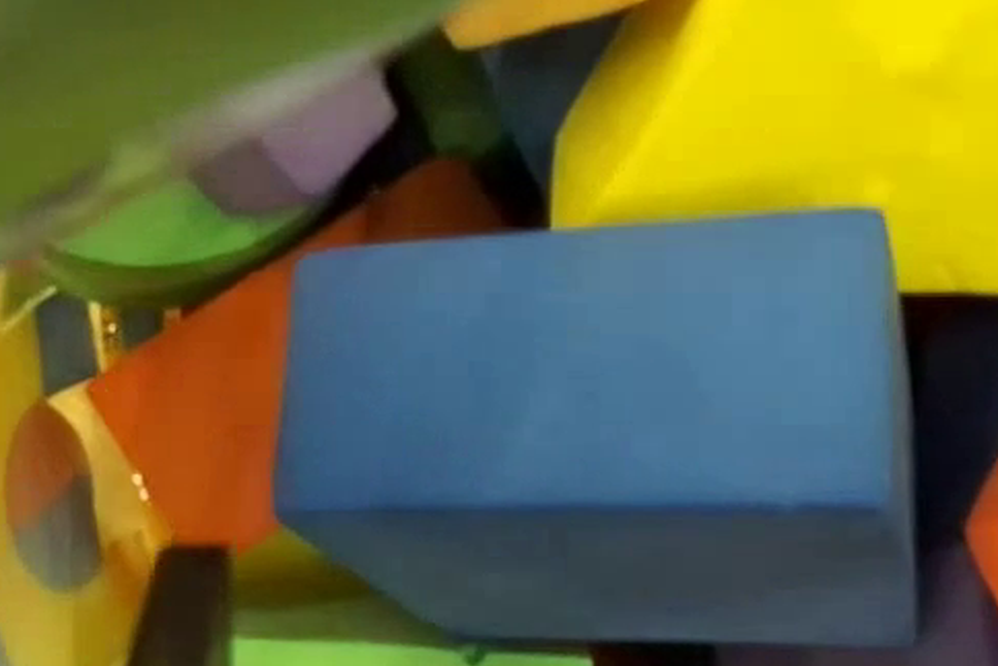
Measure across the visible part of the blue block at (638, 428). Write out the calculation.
Real span ≈ 7.7 cm
Edges: (279, 428), (910, 428)
Span in pixels = 910 - 279 = 631 px
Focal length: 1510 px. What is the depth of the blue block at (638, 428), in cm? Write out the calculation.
Distance = focal length × real span / span in pixels = 1510 × 7.7 / 631 = 18.4 cm
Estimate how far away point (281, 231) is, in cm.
23.5
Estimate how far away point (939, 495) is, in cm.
22.6
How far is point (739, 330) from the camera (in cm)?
18.0
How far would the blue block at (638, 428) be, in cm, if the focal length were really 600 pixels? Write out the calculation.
Distance = focal length × real span / span in pixels = 600 × 7.7 / 631 = 7.3 cm
